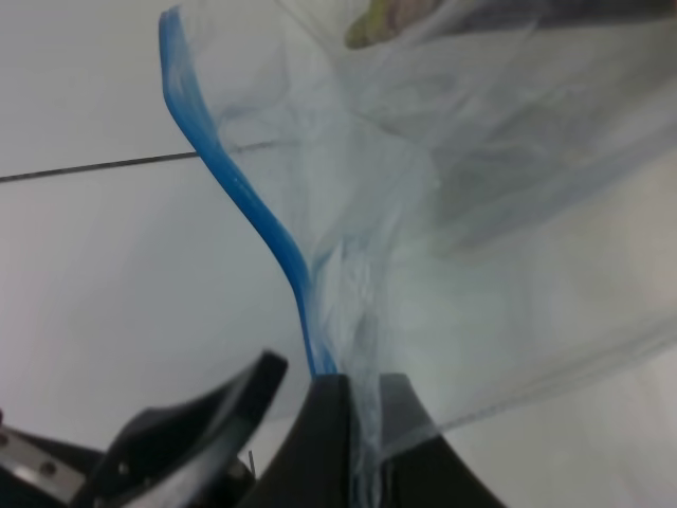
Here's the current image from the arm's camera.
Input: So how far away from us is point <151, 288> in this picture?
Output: 44.1 centimeters
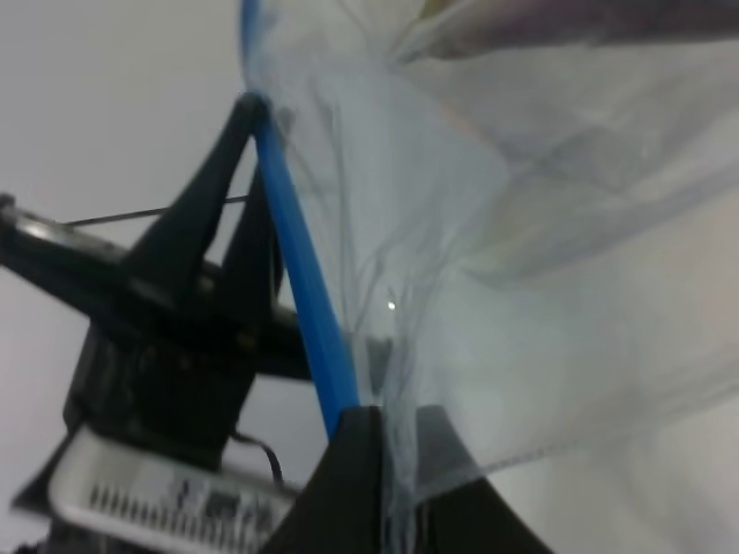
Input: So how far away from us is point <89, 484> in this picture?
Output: 9.5 centimeters
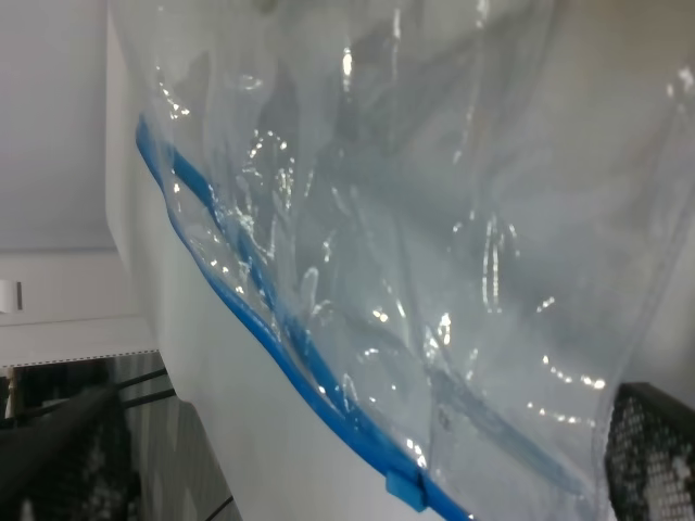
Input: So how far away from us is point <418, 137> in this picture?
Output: 22.1 centimeters
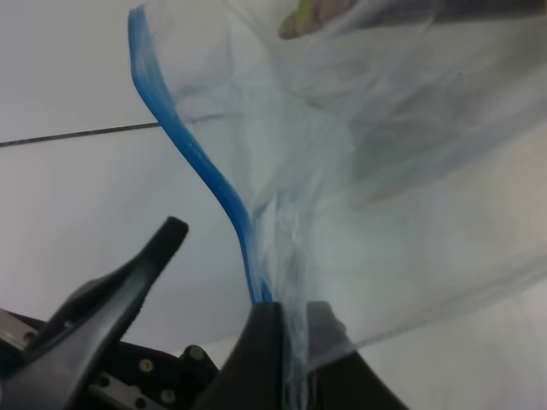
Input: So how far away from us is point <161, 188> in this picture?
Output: 44.9 centimeters
